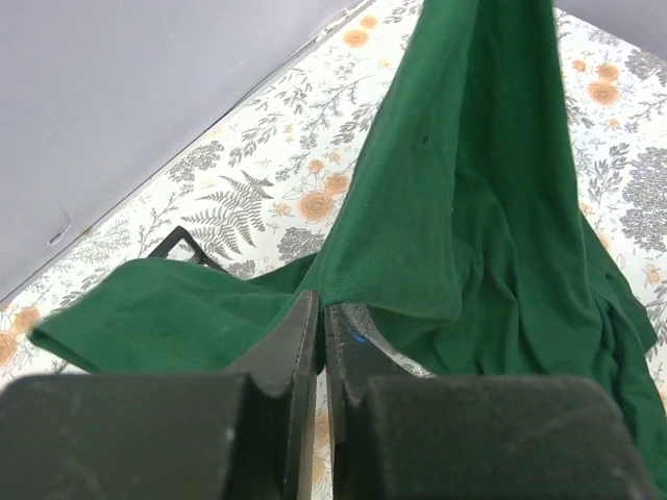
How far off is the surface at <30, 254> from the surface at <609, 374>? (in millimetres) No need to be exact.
628
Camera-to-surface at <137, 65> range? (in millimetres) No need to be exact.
442
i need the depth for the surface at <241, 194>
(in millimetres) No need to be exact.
510
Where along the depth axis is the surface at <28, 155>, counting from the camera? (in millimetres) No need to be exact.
413
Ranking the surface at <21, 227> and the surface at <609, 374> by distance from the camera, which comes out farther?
surface at <21, 227>
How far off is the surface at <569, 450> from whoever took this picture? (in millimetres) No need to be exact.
30
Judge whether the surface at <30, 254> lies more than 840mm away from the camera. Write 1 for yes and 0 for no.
0
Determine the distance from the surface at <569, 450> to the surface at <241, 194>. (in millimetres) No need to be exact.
504
